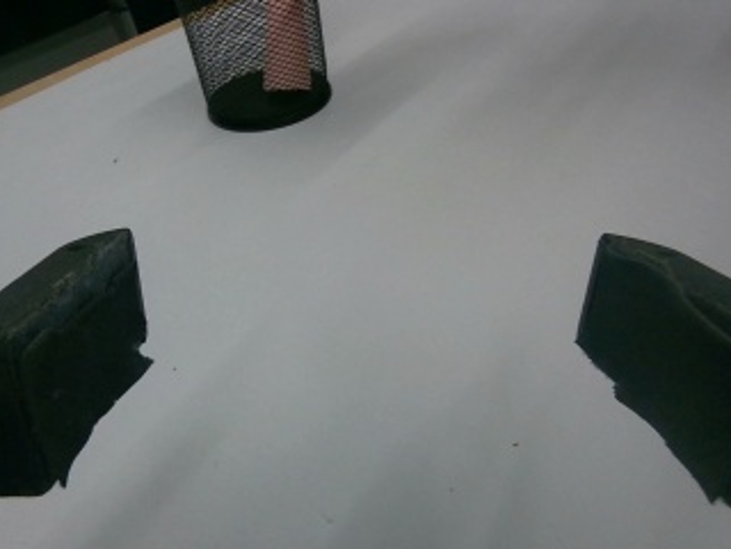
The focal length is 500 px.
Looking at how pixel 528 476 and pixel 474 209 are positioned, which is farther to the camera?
pixel 474 209

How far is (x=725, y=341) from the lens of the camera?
6.7cm

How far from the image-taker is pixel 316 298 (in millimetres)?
190

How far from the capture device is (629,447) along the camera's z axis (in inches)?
5.46

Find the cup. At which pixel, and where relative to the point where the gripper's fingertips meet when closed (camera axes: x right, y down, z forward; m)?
(256,62), offset (-0.067, -0.135, 0.182)

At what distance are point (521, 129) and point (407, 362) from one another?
0.167 meters

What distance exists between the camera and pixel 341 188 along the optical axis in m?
0.245

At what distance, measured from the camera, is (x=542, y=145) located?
0.259 m

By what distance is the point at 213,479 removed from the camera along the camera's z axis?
138mm

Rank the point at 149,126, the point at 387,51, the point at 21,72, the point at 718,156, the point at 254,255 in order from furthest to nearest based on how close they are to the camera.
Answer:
1. the point at 21,72
2. the point at 387,51
3. the point at 149,126
4. the point at 718,156
5. the point at 254,255

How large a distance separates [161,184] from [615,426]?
0.237 metres

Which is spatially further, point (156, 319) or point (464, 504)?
point (156, 319)

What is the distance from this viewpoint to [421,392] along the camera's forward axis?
0.156m

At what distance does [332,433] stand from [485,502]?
4.6 cm

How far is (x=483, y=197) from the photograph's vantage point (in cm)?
23.0

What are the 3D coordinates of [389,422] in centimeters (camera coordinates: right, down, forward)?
(0.7, 4.4, 14.9)

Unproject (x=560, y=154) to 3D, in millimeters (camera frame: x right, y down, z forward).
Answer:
(95, -59, 252)

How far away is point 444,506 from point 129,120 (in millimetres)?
321
